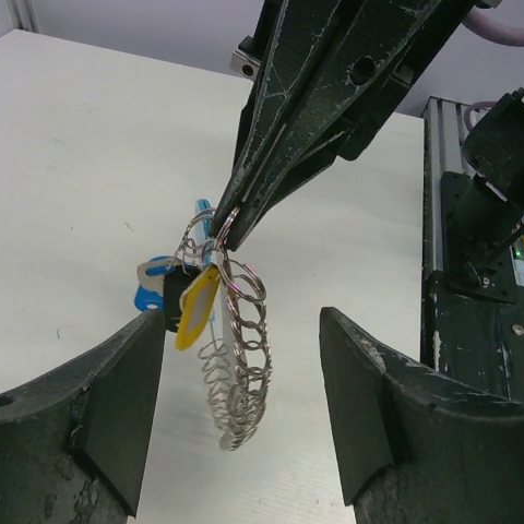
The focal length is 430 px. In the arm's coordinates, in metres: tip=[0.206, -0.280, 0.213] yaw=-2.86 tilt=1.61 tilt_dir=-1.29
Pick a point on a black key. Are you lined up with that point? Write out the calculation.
Black key: pixel (180, 277)
Spot straight below the gripper: (230, 478)
Offset right in the picture: about -0.027 m
Offset up in the picture: about 0.040 m
Picture right, in the arm's axes = (cos(yaw), sin(yaw)) = (cos(-2.86), sin(-2.86)) = (-0.961, -0.278)
Picture up, in the arm's axes = (-sin(yaw), cos(yaw)) = (0.278, -0.961)
Move = offset right * picture right + offset up * picture up = -0.027 * (-0.961, -0.278) + 0.040 * (0.278, -0.961) = (0.037, -0.031) m
Goal = tip + move = (0.206, -0.280) + (0.037, -0.031) = (0.243, -0.311) m
Distance to move = sqrt(0.037^2 + (-0.031)^2) = 0.048 m
Lined up (within 0.02 m)? 0.048 >= 0.02, so no
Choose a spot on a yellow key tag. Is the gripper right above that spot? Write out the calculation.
Yellow key tag: pixel (198, 299)
Spot straight below the gripper: (230, 478)
Offset right in the picture: about -0.017 m
Offset up in the picture: about 0.023 m
Picture right, in the arm's axes = (cos(yaw), sin(yaw)) = (cos(-2.86), sin(-2.86)) = (-0.961, -0.278)
Picture up, in the arm's axes = (-sin(yaw), cos(yaw)) = (0.278, -0.961)
Move = offset right * picture right + offset up * picture up = -0.017 * (-0.961, -0.278) + 0.023 * (0.278, -0.961) = (0.023, -0.017) m
Goal = tip + move = (0.206, -0.280) + (0.023, -0.017) = (0.229, -0.297) m
Distance to move = sqrt(0.023^2 + (-0.017)^2) = 0.029 m
Lined up (within 0.02 m)? 0.029 >= 0.02, so no
